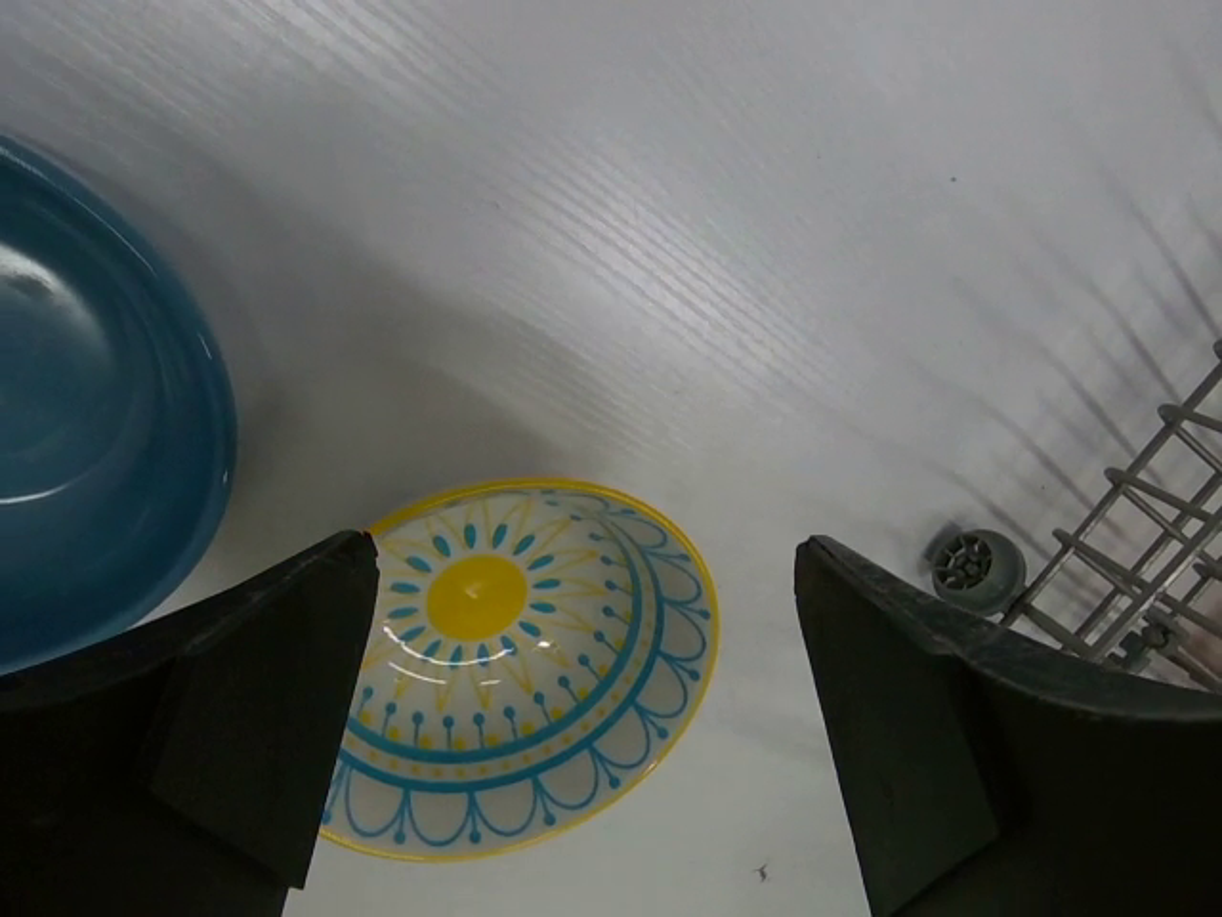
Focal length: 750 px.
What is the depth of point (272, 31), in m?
0.161
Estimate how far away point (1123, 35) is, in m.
0.239
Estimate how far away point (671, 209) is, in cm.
21.0
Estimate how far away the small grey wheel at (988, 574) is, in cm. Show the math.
Physical span ≈ 3.3 cm
Edges: (935, 556), (1021, 585)
Span in pixels = √((1021 − 935)² + (585 − 556)²) = 91 px
Depth = focal length × physical span / span in pixels = 750 × 3.3 / 91 = 27.2 cm
